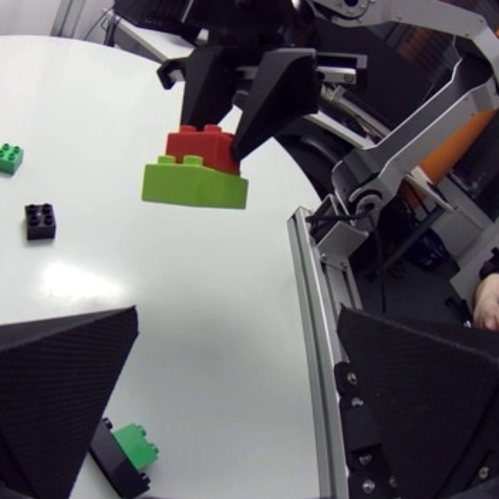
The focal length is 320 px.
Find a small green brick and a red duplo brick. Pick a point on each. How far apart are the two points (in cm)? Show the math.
Small green brick: pixel (185, 184), depth ≈ 14.6 cm
Red duplo brick: pixel (208, 142), depth ≈ 16.0 cm
Gap across the image ≈ 2.5 cm
Depth gap = 16.0 − 14.6 = 1.4 cm
Straight-line distance = √(gap across the image² + depth gap²) = √(2.5² + 1.4²) = 2.9 cm
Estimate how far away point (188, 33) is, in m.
1.249
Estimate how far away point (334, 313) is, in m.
0.368
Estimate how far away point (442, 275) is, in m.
2.757
